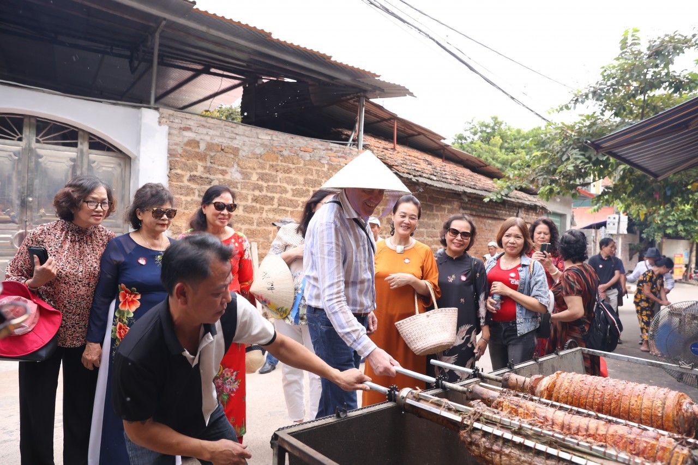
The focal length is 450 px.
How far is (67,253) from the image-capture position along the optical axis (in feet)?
9.51

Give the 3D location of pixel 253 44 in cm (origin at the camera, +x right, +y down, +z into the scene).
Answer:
(-135, -268, 640)

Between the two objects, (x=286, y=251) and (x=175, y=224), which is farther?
(x=175, y=224)

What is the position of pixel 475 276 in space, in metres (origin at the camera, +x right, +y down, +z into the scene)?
(1.08, 0.38, 3.84)

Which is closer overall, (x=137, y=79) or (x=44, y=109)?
(x=44, y=109)

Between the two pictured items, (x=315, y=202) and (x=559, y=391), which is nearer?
(x=559, y=391)

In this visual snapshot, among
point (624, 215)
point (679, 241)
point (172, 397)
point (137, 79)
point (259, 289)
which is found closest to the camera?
point (172, 397)

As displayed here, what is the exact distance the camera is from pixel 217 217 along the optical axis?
3.38m

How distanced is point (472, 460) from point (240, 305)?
133 cm

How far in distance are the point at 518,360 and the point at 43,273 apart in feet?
11.2

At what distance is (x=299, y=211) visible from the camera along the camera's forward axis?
7.55m

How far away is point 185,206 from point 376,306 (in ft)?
12.5

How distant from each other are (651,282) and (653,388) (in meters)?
6.93

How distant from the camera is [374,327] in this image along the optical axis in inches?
127

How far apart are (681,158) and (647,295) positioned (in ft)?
9.92

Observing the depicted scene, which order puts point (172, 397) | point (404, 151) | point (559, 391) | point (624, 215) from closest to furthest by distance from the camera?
point (172, 397) < point (559, 391) < point (404, 151) < point (624, 215)

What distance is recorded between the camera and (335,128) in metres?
9.27

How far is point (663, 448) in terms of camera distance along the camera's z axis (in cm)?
155

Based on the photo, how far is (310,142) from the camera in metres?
7.71

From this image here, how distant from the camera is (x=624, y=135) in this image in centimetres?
493

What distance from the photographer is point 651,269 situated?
26.0 ft

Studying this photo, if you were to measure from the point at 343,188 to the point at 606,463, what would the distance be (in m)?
1.89

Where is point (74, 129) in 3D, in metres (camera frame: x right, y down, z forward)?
(-3.54, -1.33, 5.80)
